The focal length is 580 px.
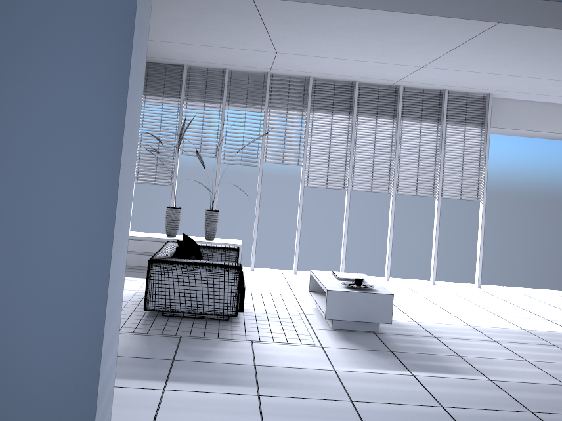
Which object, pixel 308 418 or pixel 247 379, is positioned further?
pixel 247 379

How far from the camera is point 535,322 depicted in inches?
273

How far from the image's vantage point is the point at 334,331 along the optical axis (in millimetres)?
5688

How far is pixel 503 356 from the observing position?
5350mm

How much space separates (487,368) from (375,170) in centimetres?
461

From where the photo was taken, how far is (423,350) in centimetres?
530

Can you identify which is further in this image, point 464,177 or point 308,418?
point 464,177

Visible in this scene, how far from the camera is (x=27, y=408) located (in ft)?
8.61

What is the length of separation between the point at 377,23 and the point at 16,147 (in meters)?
4.16

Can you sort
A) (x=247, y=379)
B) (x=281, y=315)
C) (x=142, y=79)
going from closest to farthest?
(x=142, y=79) < (x=247, y=379) < (x=281, y=315)

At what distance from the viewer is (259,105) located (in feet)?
29.9

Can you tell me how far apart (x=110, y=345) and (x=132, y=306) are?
3600 millimetres

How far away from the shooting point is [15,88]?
2.54 meters

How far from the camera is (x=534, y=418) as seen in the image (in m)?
3.91

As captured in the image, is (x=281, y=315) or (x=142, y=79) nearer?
(x=142, y=79)

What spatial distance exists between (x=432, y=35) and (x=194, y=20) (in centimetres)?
256

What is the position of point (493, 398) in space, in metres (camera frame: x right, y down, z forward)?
(1.47, 1.29, 4.22)

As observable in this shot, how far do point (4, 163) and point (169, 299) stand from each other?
3153mm

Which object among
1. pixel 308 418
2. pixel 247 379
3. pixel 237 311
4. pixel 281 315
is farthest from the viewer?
pixel 281 315

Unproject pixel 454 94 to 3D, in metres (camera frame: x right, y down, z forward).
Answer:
(2.78, -1.85, 9.15)

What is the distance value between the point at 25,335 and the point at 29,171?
722mm

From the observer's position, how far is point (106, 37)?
256 cm

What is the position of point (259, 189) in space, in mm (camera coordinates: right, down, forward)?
(-326, -330, 8847)
